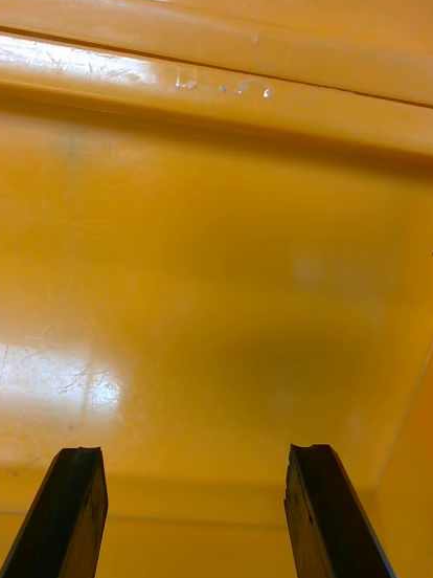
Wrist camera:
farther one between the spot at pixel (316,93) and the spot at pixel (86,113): the spot at pixel (86,113)
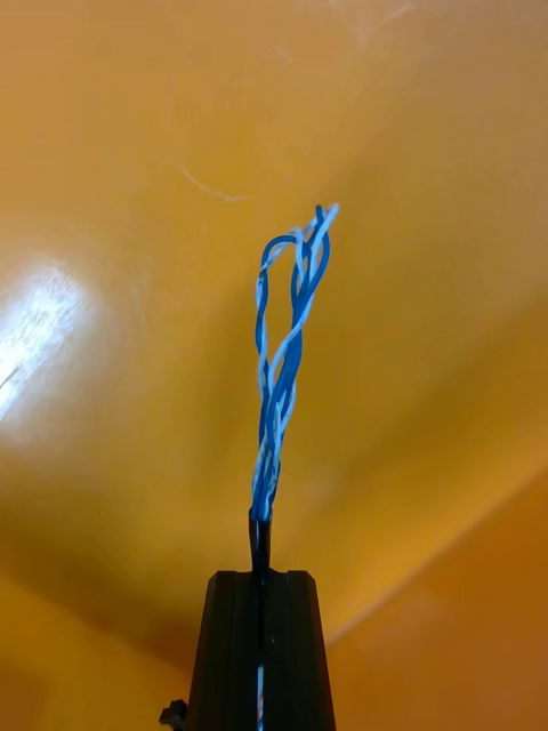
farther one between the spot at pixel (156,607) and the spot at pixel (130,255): the spot at pixel (156,607)
